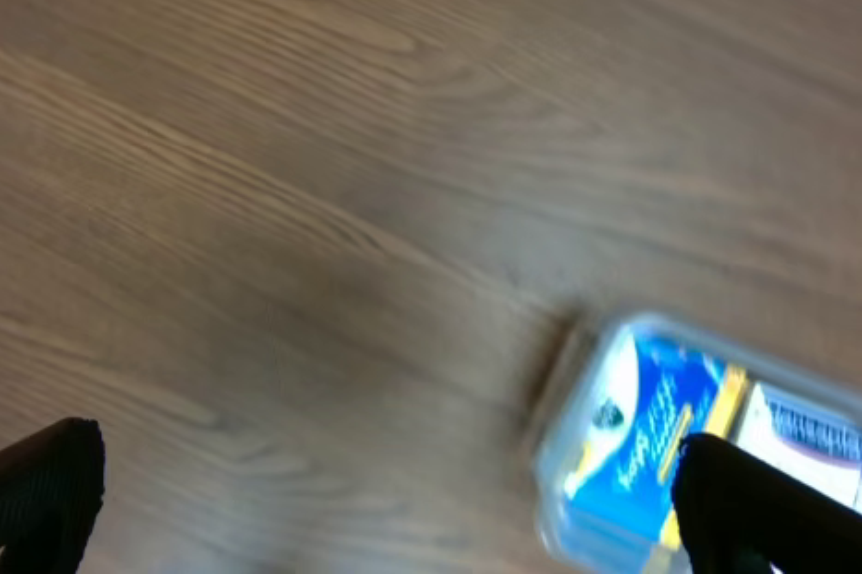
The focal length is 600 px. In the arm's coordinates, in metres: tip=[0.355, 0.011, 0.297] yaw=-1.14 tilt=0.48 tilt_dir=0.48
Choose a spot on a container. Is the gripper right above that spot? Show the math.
Container: at (669, 382)
Where the gripper would land: (395, 306)
Gap right in the picture ≈ 0.165 m
Gap up in the picture ≈ -0.042 m
Picture right, in the arm's axes = (cos(yaw), sin(yaw)) = (cos(-1.14), sin(-1.14)) = (0.418, -0.909)
Picture up, in the arm's axes = (-sin(yaw), cos(yaw)) = (0.909, 0.418)
Move = gap right × picture right + gap up × picture up = 0.165 × (0.418, -0.909) + (-0.042) × (0.909, 0.418) = (0.031, -0.168) m
Goal = tip + move = (0.355, 0.011) + (0.031, -0.168) = (0.386, -0.157) m
Distance to move = √(0.031² + (-0.168)²) = 0.171 m
Lined up (within 0.02 m)? 0.171 ≥ 0.02, so no
